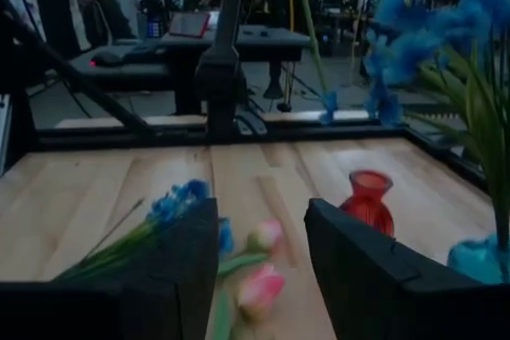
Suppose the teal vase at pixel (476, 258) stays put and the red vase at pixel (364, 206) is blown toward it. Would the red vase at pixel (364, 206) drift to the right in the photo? yes
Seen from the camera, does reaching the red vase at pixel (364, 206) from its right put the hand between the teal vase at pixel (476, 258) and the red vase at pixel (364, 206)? yes
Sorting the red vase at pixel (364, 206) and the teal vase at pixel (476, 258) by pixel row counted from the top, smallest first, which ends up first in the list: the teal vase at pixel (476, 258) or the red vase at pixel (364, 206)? the red vase
